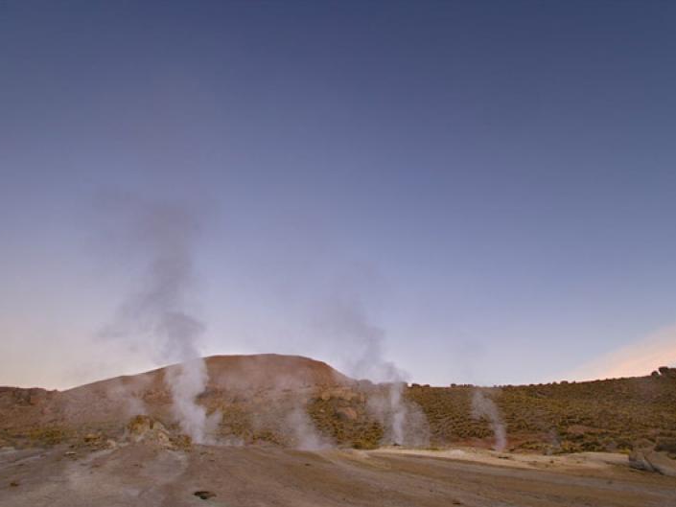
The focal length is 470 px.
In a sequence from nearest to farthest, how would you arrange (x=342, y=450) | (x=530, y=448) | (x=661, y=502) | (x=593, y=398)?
(x=661, y=502), (x=342, y=450), (x=530, y=448), (x=593, y=398)

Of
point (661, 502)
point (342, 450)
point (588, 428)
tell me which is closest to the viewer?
point (661, 502)

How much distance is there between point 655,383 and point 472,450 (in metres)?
40.7

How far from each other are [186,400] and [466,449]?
3584cm

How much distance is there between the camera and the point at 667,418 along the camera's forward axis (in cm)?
3636

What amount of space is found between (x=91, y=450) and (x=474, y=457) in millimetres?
17961

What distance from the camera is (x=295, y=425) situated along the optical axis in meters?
45.7

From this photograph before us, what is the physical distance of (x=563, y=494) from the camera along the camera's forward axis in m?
12.8

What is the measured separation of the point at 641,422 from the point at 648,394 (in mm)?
17185

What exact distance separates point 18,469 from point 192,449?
684cm

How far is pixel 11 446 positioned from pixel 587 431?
3969 cm

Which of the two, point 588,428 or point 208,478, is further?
point 588,428

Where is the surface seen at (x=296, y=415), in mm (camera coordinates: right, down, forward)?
(-4306, 17145, 49236)

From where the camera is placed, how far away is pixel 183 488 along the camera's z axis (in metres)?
12.7

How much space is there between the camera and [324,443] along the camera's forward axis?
3747 cm

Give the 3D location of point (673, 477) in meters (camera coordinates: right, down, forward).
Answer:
(11.16, 7.48, 15.13)

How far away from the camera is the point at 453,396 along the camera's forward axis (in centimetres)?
5484

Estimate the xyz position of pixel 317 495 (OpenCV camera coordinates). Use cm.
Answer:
(-52, 638, 1224)

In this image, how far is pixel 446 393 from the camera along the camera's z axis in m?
56.7

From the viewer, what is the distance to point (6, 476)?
1564 centimetres

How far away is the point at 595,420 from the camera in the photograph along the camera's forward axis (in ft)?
122

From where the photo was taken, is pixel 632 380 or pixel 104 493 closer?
pixel 104 493

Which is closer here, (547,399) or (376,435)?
(376,435)
